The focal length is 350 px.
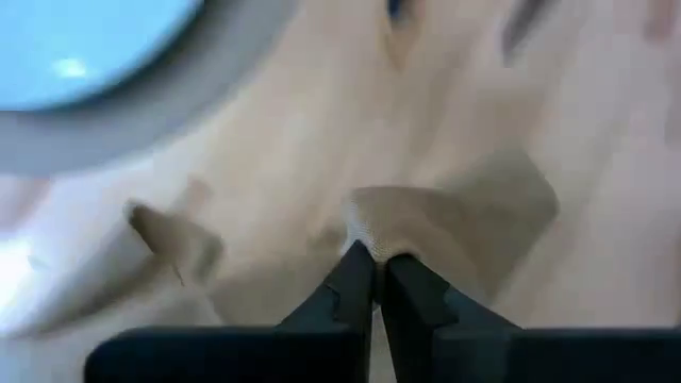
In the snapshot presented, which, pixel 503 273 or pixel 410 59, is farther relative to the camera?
pixel 410 59

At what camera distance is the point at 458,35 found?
0.233 m

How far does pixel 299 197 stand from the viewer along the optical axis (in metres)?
0.222

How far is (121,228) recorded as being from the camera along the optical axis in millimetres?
230

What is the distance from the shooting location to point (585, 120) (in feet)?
0.694

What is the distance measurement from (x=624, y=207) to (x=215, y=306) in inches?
9.90

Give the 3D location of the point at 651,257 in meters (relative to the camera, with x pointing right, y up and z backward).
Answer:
(0.173, -0.036, -0.192)

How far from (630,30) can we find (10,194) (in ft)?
1.446

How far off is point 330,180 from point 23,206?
222 mm

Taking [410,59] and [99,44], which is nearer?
[410,59]

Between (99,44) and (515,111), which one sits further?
(99,44)

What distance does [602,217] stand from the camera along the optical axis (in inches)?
7.83

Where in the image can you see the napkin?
(366, 226)

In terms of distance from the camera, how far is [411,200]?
0.695 ft

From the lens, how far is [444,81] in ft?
0.746

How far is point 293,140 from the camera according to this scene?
9.08 inches

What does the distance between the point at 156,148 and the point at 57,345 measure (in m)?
0.140

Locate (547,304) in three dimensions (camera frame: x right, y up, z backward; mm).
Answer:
(115, -62, -193)
